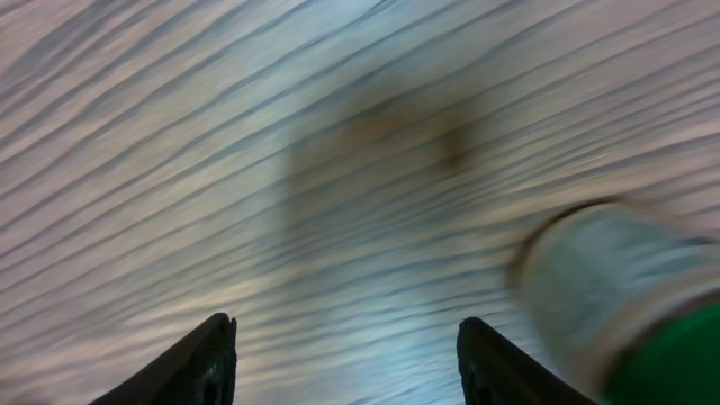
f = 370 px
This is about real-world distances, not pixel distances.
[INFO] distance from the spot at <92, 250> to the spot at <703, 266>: 20.2 centimetres
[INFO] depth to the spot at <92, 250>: 15.1 centimetres
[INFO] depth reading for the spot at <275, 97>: 12.8 centimetres
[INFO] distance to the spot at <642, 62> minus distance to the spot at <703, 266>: 3.4 centimetres
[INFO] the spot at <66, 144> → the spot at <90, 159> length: 1.0 centimetres
